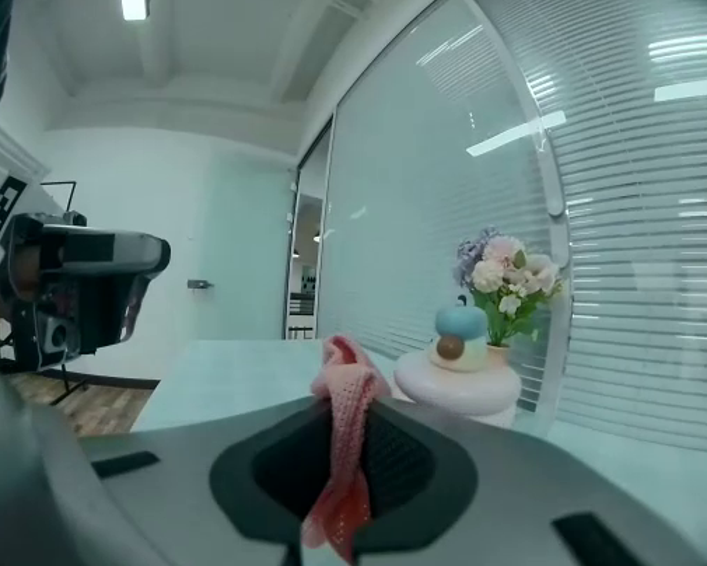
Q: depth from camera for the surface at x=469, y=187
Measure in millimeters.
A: 475 mm
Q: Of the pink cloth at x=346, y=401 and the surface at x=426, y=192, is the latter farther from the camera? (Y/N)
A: Y
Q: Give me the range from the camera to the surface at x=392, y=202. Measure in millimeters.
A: 736 mm
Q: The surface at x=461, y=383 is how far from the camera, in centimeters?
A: 8.0 cm
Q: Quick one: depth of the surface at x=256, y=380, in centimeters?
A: 40.9 cm
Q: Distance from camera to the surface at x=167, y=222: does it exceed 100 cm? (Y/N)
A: Y
